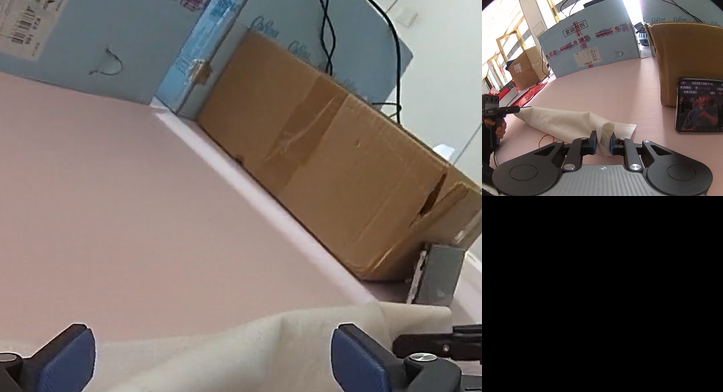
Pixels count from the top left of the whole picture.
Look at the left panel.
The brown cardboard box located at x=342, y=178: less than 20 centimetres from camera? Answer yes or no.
no
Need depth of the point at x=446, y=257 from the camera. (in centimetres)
51.6 centimetres
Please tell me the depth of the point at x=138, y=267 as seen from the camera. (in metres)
0.281 metres
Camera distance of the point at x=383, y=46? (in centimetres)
82.6 centimetres
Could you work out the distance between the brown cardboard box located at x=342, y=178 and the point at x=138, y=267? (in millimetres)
279 millimetres
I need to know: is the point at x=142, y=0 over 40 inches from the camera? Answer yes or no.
no
